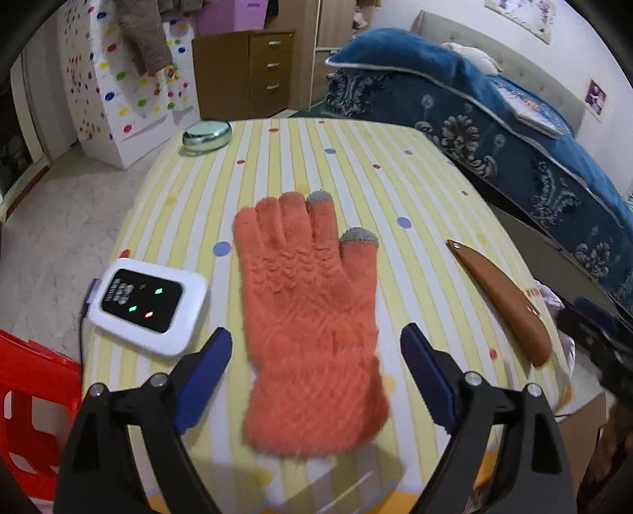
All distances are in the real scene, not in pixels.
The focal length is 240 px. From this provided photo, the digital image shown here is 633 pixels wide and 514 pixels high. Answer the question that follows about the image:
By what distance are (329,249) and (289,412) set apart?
110mm

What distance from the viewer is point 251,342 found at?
136 millimetres

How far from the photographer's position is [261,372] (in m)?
0.125

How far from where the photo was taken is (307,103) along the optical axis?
52.20 inches

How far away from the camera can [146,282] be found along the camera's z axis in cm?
13.7

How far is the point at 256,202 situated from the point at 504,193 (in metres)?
0.593

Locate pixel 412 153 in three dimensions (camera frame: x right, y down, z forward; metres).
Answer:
(0.142, -0.168, 0.310)

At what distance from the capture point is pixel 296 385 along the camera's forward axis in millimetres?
119

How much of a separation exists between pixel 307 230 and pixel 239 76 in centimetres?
130.3

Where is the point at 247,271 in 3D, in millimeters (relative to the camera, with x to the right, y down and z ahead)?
(-47, 2, 163)

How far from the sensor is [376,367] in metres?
0.131

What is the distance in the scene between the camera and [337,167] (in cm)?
26.0

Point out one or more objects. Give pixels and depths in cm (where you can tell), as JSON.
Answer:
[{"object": "round green tin", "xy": [205, 137], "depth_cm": 25.4}, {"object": "yellow striped table", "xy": [356, 174], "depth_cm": 25.4}, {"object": "orange knitted glove", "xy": [309, 308], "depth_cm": 14.8}, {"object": "red plastic stool", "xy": [28, 397]}]

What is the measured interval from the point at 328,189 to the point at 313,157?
6.5 centimetres

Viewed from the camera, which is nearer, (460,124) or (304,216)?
(304,216)

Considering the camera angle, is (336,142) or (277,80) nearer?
(336,142)

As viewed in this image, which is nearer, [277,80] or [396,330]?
[396,330]

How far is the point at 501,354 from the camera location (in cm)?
14.6
